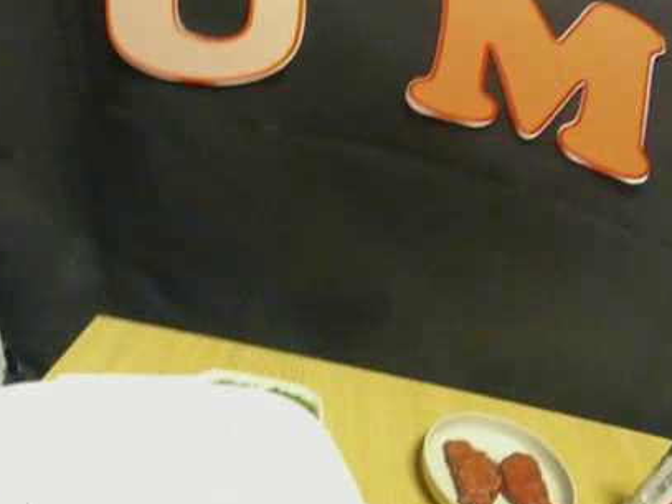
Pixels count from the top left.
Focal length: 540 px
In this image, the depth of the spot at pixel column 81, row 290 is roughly 78 cm.
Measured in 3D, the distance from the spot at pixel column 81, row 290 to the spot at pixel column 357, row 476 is 58 cm.
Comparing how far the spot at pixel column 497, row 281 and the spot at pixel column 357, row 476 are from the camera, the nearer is the spot at pixel column 357, row 476.
